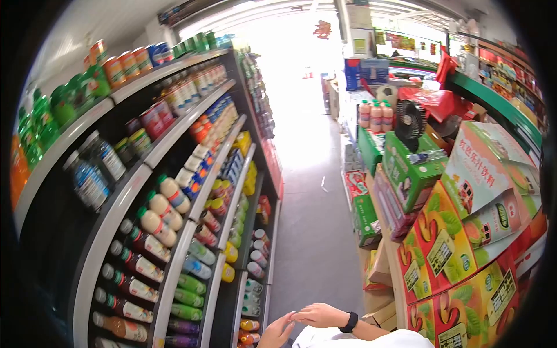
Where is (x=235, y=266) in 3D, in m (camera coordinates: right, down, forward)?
(-0.282, 0.550, 0.937)

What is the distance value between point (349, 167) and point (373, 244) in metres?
0.831

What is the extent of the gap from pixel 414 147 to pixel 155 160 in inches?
32.94

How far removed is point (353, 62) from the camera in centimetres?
97.1

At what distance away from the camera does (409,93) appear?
78.7 cm

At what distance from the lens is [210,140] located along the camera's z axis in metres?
0.795

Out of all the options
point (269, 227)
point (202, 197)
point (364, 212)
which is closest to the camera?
point (202, 197)

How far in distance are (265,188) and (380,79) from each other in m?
1.399

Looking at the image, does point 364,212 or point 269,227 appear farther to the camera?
point 269,227

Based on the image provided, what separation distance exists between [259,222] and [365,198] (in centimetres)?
91.2

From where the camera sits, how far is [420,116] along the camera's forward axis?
1.362 ft

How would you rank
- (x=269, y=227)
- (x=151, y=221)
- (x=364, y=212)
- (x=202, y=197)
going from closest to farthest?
(x=151, y=221) → (x=202, y=197) → (x=364, y=212) → (x=269, y=227)

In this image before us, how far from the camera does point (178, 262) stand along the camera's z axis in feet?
1.485

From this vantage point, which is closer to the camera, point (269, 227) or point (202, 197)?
point (202, 197)

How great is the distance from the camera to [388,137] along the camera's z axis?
60.7 cm

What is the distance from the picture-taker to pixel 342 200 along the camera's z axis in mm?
1771

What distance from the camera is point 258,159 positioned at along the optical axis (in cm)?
143.5

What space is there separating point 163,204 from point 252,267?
33.48 inches

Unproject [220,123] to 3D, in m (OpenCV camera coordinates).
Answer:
(-0.343, -0.280, 0.918)

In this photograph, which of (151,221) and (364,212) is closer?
(151,221)

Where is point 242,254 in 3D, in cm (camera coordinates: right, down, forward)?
(-25.0, 49.8, 100.8)

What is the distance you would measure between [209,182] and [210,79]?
1.814 ft

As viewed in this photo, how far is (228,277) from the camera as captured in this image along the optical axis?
2.786ft
